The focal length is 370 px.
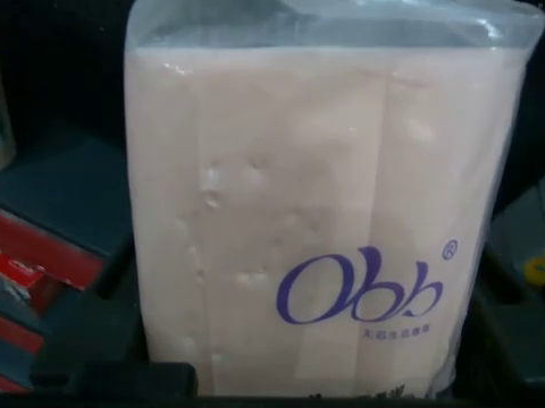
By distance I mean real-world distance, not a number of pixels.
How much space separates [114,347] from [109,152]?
1.351 feet

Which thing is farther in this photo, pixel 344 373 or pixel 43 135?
pixel 43 135

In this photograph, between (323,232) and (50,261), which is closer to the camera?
(323,232)

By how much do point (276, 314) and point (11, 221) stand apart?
38.0cm

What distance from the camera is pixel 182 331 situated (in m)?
0.074

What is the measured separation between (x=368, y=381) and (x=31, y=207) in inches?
15.36

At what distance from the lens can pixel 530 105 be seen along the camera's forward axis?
1.461ft

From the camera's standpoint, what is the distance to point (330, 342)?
7.4 cm

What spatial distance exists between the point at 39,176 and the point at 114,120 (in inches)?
4.09

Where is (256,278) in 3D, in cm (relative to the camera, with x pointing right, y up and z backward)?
(-0.3, -1.4, -6.9)

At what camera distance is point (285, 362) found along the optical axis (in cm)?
7.6

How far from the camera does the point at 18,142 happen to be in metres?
0.404

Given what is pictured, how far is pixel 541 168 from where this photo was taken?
486 mm

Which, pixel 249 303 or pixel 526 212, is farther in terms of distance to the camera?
pixel 526 212

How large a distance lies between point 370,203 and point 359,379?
38 mm

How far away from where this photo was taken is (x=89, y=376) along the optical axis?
63mm

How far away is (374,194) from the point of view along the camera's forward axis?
6.3 cm

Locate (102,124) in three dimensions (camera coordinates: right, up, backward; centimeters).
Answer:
(-20.2, 9.5, -43.9)

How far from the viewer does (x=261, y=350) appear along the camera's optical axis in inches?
2.94

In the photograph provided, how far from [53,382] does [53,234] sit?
0.342 metres

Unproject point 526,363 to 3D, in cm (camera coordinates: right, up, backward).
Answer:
(4.5, -2.9, -6.8)
